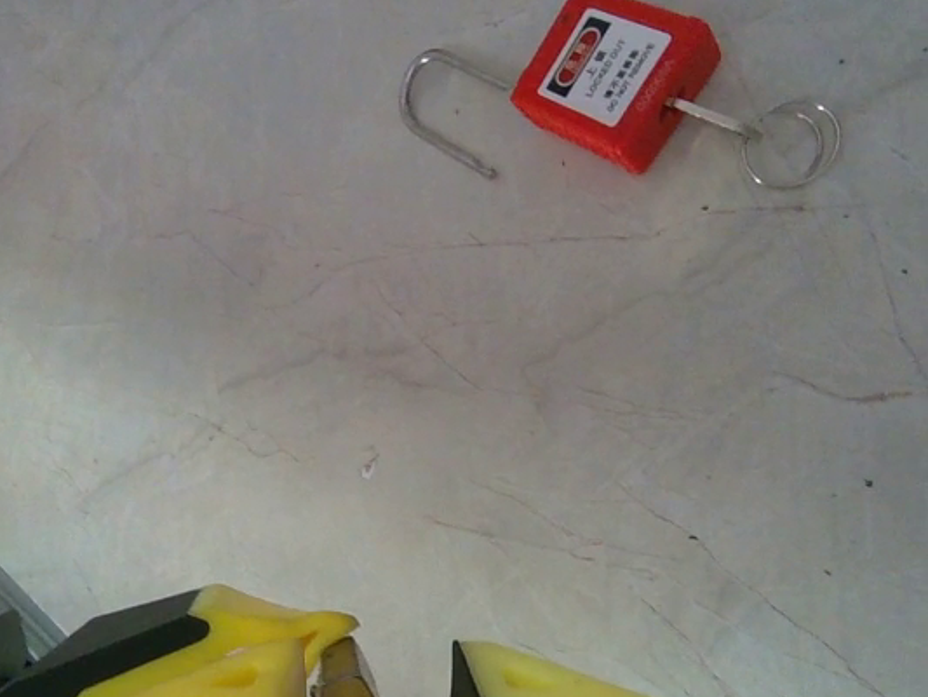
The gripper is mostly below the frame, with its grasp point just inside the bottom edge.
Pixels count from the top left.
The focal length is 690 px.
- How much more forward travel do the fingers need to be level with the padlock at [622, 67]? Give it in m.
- 0.150 m.
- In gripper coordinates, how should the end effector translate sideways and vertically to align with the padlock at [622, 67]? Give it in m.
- 0.070 m right, 0.077 m up.
